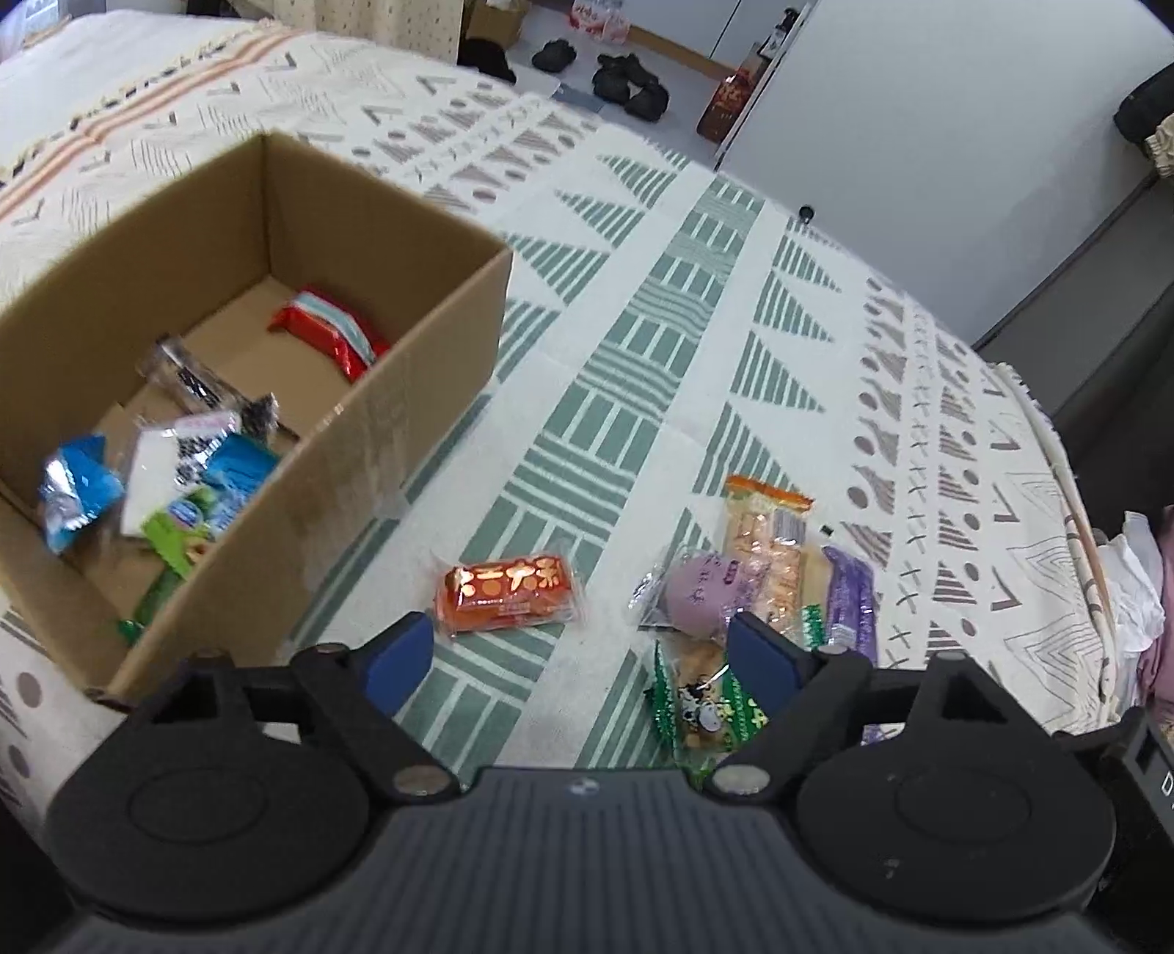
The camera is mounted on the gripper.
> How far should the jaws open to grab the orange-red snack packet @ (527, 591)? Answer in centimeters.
2.7 cm, roughly.
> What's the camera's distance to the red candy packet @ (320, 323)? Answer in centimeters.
Somewhere near 23.8 cm.
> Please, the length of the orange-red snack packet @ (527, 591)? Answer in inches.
Roughly 2.3 in at its longest.
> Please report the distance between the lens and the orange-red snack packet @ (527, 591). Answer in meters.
About 0.214 m from the camera.
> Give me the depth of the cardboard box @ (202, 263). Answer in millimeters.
I'd estimate 205 mm.
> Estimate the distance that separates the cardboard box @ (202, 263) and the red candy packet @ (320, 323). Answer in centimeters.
Straight line: 7.5 cm.
